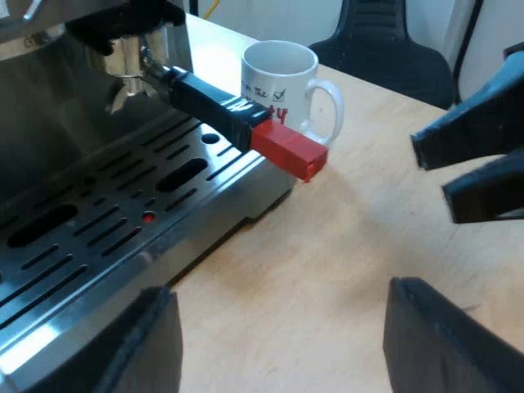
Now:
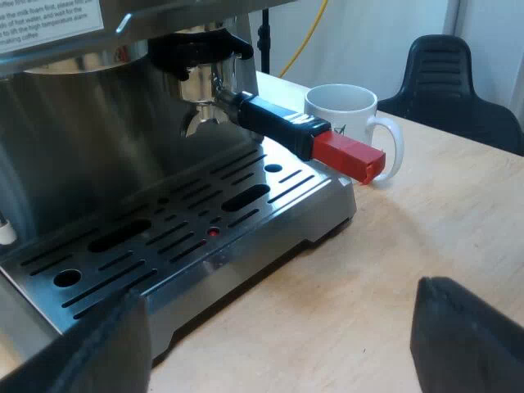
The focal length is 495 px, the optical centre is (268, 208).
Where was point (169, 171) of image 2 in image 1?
[94, 145]
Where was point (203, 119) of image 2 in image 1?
[131, 93]
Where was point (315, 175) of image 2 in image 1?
hidden
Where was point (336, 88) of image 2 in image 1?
[274, 45]
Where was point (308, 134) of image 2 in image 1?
[246, 125]
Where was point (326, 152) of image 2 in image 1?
[265, 145]
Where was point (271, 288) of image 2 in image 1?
[212, 269]
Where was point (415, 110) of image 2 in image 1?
[351, 54]
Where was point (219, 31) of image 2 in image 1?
[146, 0]
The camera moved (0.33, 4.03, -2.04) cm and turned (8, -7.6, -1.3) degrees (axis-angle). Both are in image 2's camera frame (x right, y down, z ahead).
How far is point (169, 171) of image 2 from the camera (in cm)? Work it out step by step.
In image 1: (94, 145)
Lens distortion: small
With the camera's turn undone = (94, 145) rotated by (-8, 7.6, 1.3) degrees = (167, 213)
Shift in y = 213 − 171 = 42 px
Pixels from centre = 213 − 208 = 5 px
Depth = (focal length × move down − pixels from centre × move ahead) / shift = (495 × 4.03 − 5 × (-2.04)) / 42 = (1994.85 − (-10.2)) / 42 = 2005.05 / 42 = 47.7 cm
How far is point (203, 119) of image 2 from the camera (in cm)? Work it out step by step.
In image 1: (131, 93)
Lens distortion: small
With the camera's turn undone = (131, 93) rotated by (-8, 7.6, 1.3) degrees = (204, 164)
Shift in y = 164 − 119 = 45 px
Pixels from centre = 164 − 208 = -44 px
Depth = (focal length × move down − pixels from centre × move ahead) / shift = (495 × 4.03 − (-44) × (-2.04)) / 45 = (1994.85 − 89.76) / 45 = 1905.09 / 45 = 42.3 cm
